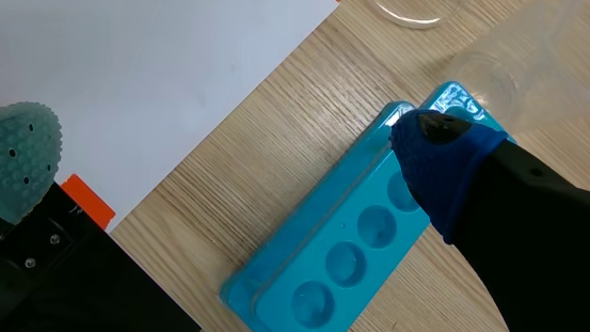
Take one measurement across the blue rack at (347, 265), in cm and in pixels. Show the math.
True size ~ 6.2 cm
Edge pixels: (306, 196), (390, 272)
Size in the image = sqrt((390 - 306)**2 + (272 - 196)**2) = 113 px
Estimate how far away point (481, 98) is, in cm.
28.4
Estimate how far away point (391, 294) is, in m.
0.251
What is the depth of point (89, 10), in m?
0.260
